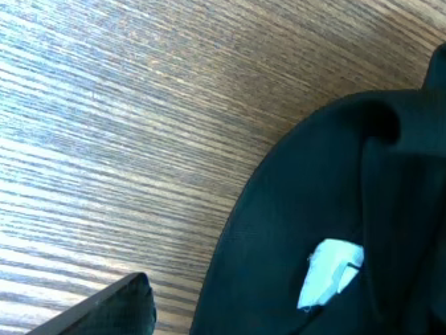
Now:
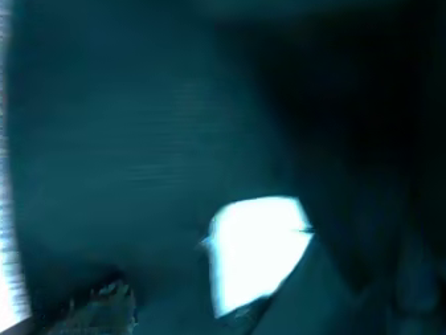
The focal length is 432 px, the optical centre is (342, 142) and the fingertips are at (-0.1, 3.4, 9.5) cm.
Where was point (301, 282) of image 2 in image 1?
[344, 301]
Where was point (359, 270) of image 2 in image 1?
[384, 302]
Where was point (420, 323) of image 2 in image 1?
out of view
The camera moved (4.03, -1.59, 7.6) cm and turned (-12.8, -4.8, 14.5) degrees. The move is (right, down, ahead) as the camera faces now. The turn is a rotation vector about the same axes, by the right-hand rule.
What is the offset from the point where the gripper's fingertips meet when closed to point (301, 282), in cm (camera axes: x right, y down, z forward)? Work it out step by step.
Match in image 1: (344, 301)
Lens distortion: small
Without the rotation = (344, 301) rotated by (12.8, 4.8, -14.5) degrees = (405, 190)
Disparity in x = 405 - 301 = 104 px
Pixels from centre = 405 - 342 = 63 px
Depth = (focal length * move right - pixels from centre * move ahead) / disparity = (432 * 4.03 - 63 * 7.6) / 104 = (1740.96 - 478.8) / 104 = 1262.16 / 104 = 12.1 cm
Right of the camera = (x - centre x) * depth / focal length = (301 - 342) * 12.1 / 432 = -1.1 cm
Down from the camera = (y - centre y) * depth / focal length = (282 - 142) * 12.1 / 432 = 3.9 cm
Offset = (right, down, depth) - fingertips = (-1.1, 3.9, 12.1) - (-0.1, 3.4, 9.5) = (-1.0, 0.5, 2.6) cm
Between the fingers? no
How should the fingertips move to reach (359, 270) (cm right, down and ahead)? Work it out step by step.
Match in image 1: (384, 302)
Lens distortion: small
Without the rotation = (384, 302) rotated by (12.8, 4.8, -14.5) degrees = (443, 182)
Disparity in y = 182 - 270 = -88 px
Pixels from centre = 182 - 142 = 40 px
Depth = (focal length * move down - pixels from centre * move ahead) / disparity = (432 * (-1.59) - 40 * 7.6) / (-88) = (-686.88 - 304) / (-88) = -990.88 / (-88) = 11.3 cm
Right of the camera = (x - centre x) * depth / focal length = (359 - 342) * 11.3 / 432 = 0.4 cm
Down from the camera = (y - centre y) * depth / focal length = (270 - 142) * 11.3 / 432 = 3.3 cm
Offset = (right, down, depth) - fingertips = (0.4, 3.3, 11.3) - (-0.1, 3.4, 9.5) = (0.5, -0.1, 1.8) cm
Between the fingers? no
